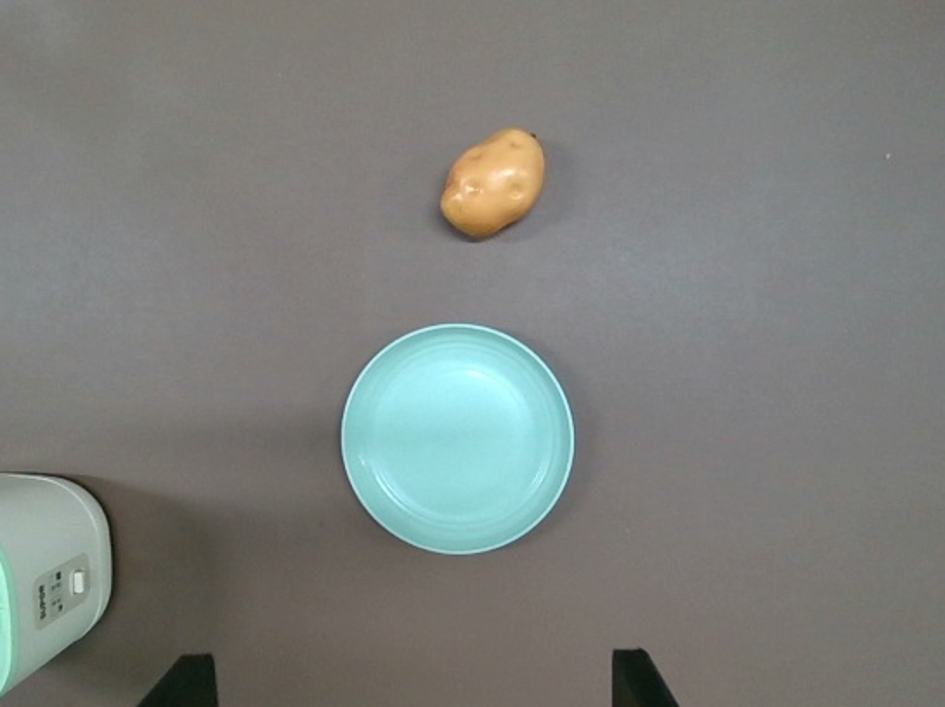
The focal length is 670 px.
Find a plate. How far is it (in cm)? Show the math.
Position in the image: (458, 434)
Edge pixels: (342, 439), (573, 439)
Size in pixels = 573 - 342 = 231 px
True size ≈ 19.8 cm
Distance from the camera = focal length × true size / size in pixels = 670 × 19.8 / 231 = 57.4 cm
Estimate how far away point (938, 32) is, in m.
0.530
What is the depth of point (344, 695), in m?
0.630
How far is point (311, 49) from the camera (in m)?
0.565
